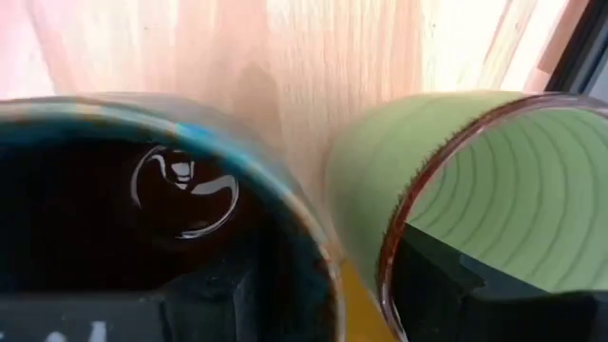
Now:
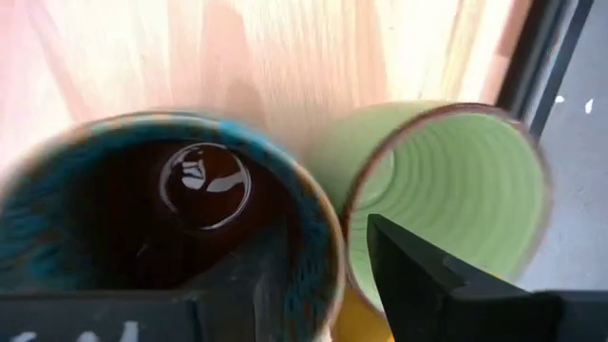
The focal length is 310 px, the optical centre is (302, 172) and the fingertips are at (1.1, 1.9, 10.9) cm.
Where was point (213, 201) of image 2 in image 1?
[197, 204]
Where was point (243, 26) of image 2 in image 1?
[266, 4]
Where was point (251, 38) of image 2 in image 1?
[274, 21]
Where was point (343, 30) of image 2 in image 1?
[380, 21]
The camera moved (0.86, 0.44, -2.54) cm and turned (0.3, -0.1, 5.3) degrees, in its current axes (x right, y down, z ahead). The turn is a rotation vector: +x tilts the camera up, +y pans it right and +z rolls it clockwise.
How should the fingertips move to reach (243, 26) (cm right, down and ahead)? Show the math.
Match in image 1: (266, 4)
Lens distortion: small
Corrected for the turn = (266, 4) rotated by (-0.3, 0.1, -5.3) degrees = (251, 10)
Parallax in y = 10 - 26 = -16 px
Pixels from centre = 10 - 172 = -162 px
Depth = (focal length * move down - pixels from centre * move ahead) / parallax = (310 * 0.44 - (-162) * (-2.54)) / (-16) = (136.4 - 411.48) / (-16) = -275.08 / (-16) = 17.2 cm
Right of the camera = (x - centre x) * depth / focal length = (243 - 302) * 17.2 / 310 = -3.3 cm
Down from the camera = (y - centre y) * depth / focal length = (26 - 172) * 17.2 / 310 = -8.1 cm
From the fingertips = (right, down, depth) - fingertips = (-3.3, -8.1, 17.2) - (1.1, 1.9, 10.9) = (-4.4, -10.0, 6.3) cm
Would closing now pinch that exact spot? no
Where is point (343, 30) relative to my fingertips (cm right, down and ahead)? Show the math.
Match in image 1: (380, 21)
Lens distortion: small
Corrected for the turn = (380, 21) rotated by (-0.3, 0.1, -5.3) degrees = (366, 16)
Parallax in x = 366 - 343 = 23 px
Pixels from centre = 366 - 302 = 64 px
Depth = (focal length * move right - pixels from centre * move ahead) / parallax = (310 * 0.86 - 64 * (-2.54)) / 23 = (266.6 - (-162.56)) / 23 = 429.16 / 23 = 18.7 cm
Right of the camera = (x - centre x) * depth / focal length = (343 - 302) * 18.7 / 310 = 2.5 cm
Down from the camera = (y - centre y) * depth / focal length = (30 - 172) * 18.7 / 310 = -8.6 cm
From the fingertips = (right, down, depth) - fingertips = (2.5, -8.6, 18.7) - (1.1, 1.9, 10.9) = (1.4, -10.5, 7.8) cm
Would closing now pinch that exact spot? no
